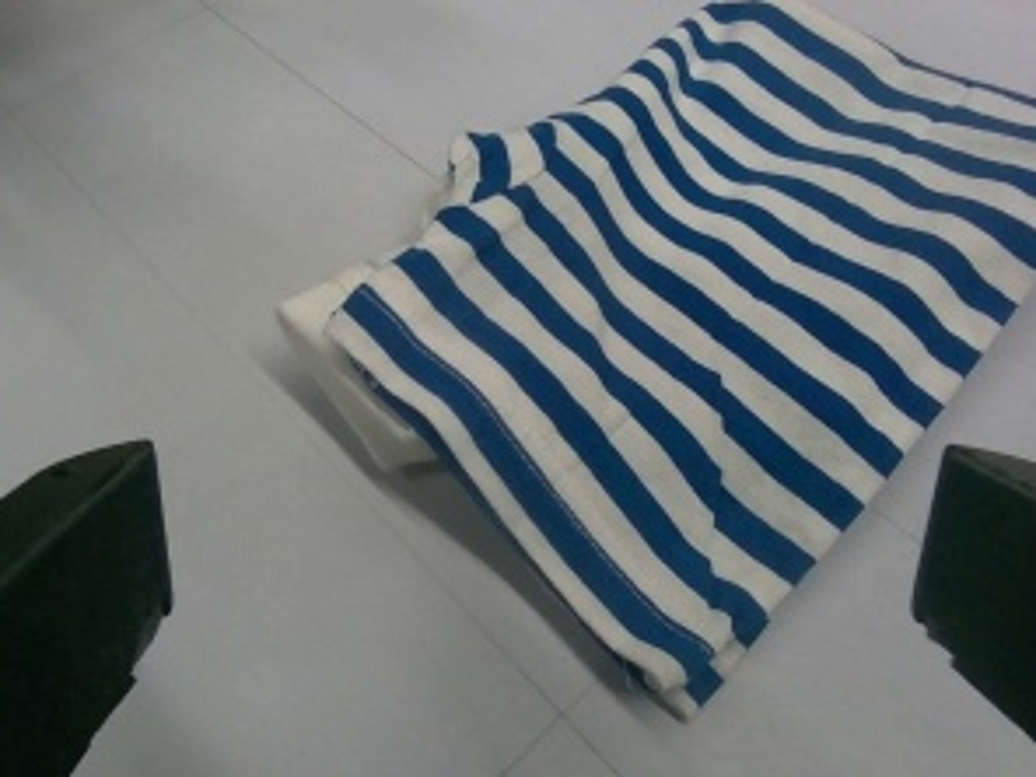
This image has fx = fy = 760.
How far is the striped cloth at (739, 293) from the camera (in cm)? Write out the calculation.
Actual span ≈ 13.7 cm
Endpoints: (525, 126), (919, 434)
Span in pixels = √((919 - 525)² + (434 - 126)²) = 500 px
Distance from the camera = focal length · actual span / span in pixels = 760 · 13.7 / 500 = 20.8 cm
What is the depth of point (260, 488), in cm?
20.7
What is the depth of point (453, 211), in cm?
20.5
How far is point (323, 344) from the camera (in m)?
0.19
